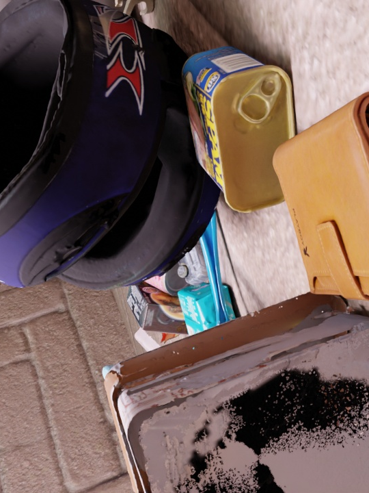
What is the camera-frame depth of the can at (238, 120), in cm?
46.1
